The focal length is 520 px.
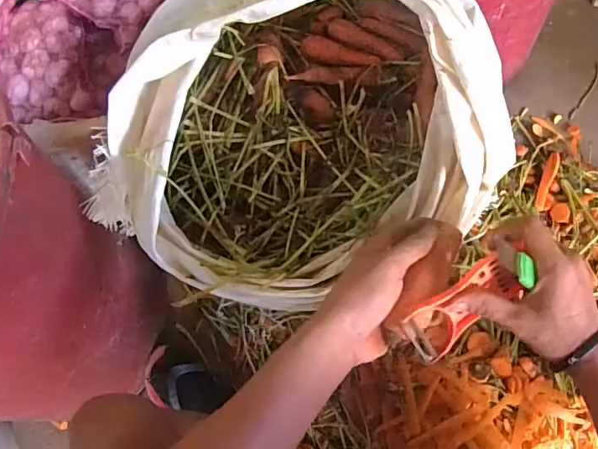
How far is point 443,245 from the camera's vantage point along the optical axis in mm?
424

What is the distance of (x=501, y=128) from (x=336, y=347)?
0.288 meters

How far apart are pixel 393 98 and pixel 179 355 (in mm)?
577

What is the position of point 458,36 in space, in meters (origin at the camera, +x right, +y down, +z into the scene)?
(0.142, -0.179, 0.448)

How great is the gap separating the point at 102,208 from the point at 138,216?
0.157 m

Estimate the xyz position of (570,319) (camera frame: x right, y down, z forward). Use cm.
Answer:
(20.8, 7.2, 35.5)

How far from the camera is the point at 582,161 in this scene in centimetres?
92.0

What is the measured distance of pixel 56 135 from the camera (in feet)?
3.002

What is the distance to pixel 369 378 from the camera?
63.1cm

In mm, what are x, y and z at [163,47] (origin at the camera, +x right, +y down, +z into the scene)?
(-164, -203, 564)

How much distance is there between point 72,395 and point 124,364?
138mm

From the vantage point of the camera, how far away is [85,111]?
0.972 metres

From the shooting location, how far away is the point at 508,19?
2.521 ft

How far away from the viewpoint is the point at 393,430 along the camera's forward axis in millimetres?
579

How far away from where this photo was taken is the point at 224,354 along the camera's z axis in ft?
3.042

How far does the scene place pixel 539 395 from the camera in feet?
1.942

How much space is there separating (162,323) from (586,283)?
2.411ft
